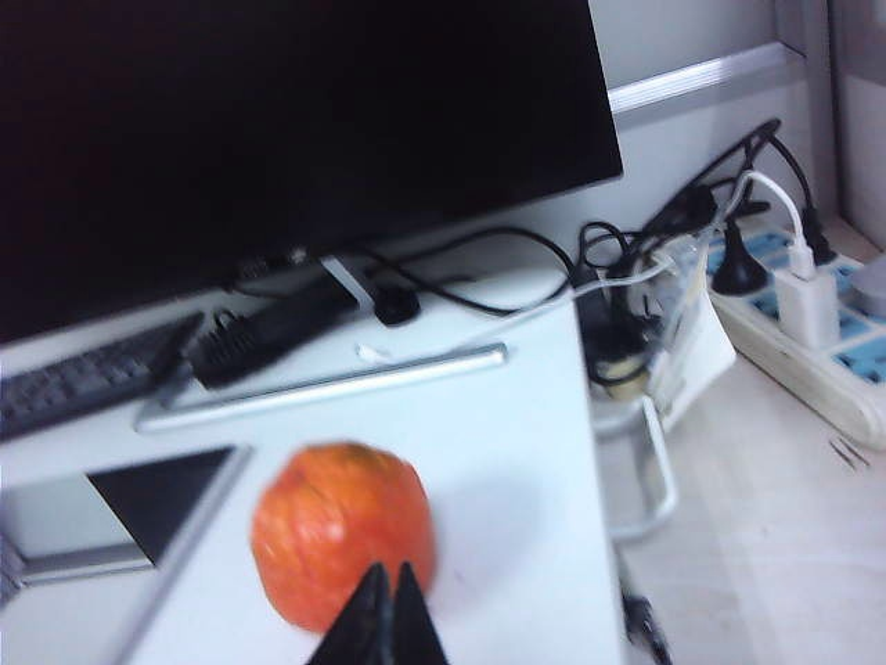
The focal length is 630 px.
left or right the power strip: right
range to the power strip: 0.34 m
